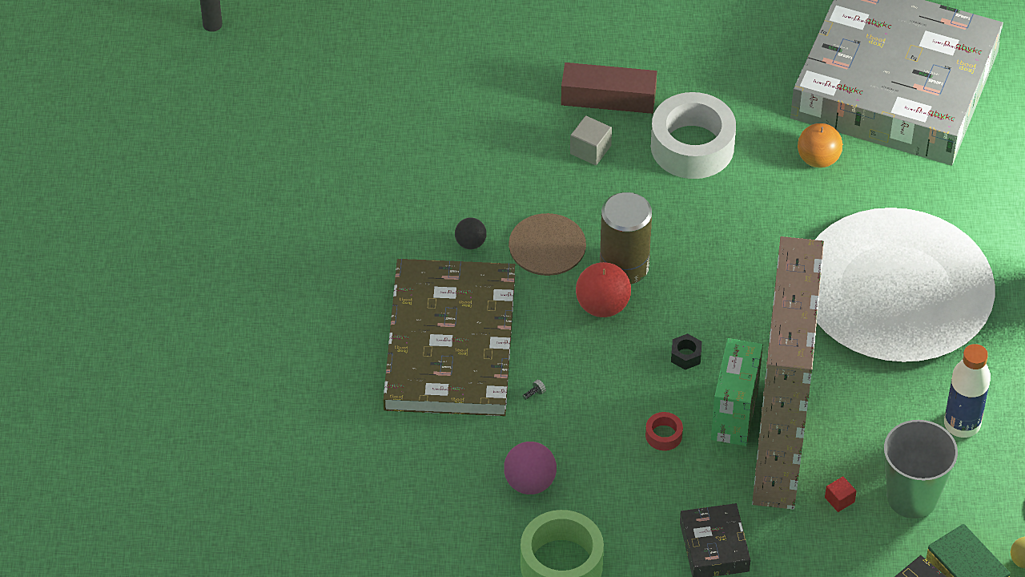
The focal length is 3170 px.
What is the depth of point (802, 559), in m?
3.950
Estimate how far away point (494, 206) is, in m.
4.296
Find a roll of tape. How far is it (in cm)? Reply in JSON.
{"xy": [662, 441], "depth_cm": 403.7}
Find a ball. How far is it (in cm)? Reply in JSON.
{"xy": [470, 233], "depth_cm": 421.9}
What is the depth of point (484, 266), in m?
4.201
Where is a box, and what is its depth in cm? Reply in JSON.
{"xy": [788, 372], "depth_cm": 376.9}
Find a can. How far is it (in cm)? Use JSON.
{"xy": [626, 234], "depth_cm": 412.4}
